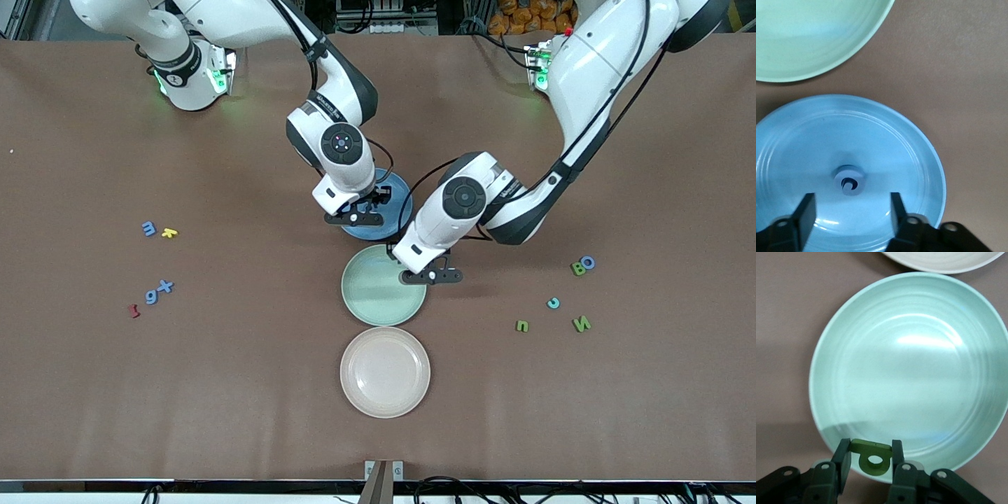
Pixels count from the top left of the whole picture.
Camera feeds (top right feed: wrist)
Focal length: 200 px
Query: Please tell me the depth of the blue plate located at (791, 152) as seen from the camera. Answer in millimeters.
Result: About 186 mm from the camera.
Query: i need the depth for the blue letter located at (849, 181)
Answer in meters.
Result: It's 0.193 m away.
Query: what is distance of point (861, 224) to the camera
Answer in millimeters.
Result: Maybe 214 mm.
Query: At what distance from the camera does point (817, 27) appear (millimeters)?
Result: Close to 158 mm.
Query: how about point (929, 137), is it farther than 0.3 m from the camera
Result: no
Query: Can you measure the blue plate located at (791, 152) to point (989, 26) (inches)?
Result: It comes to 8.1 in.
